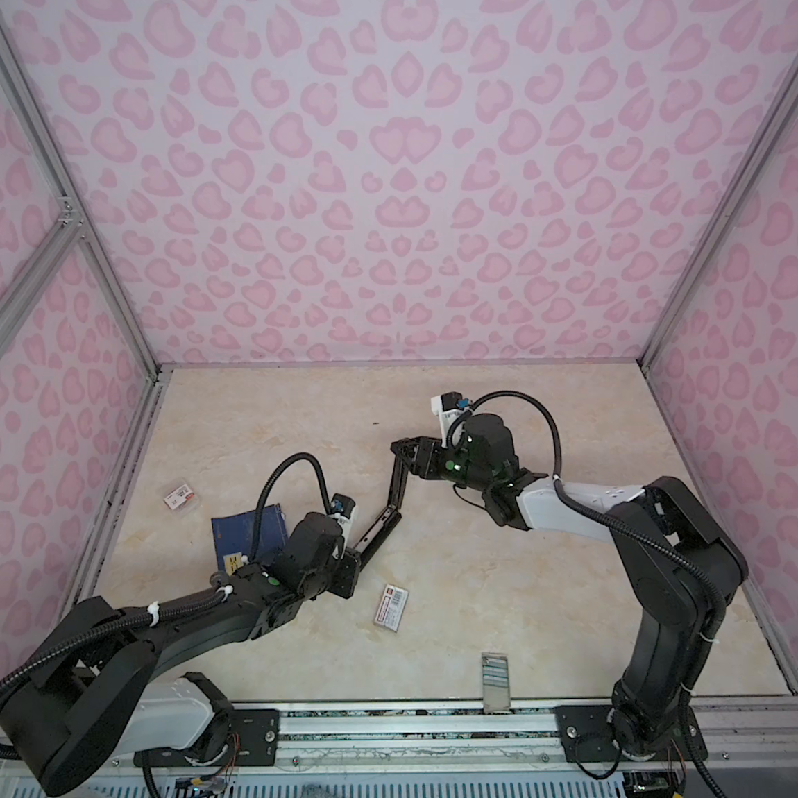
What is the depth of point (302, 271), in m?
1.072
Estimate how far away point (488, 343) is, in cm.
123.3
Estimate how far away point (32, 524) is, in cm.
85.3
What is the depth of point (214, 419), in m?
1.126
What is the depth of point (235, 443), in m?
1.089
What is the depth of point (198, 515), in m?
0.981
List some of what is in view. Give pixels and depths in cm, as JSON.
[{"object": "small red white staple box", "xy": [181, 495], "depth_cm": 97.2}, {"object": "aluminium front rail frame", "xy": [351, 751], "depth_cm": 73.8}]
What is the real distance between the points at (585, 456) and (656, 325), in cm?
38.2
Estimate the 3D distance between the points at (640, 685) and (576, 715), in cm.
17.8
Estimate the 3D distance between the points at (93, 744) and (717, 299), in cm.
120.7
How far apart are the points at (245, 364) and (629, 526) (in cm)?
95.6
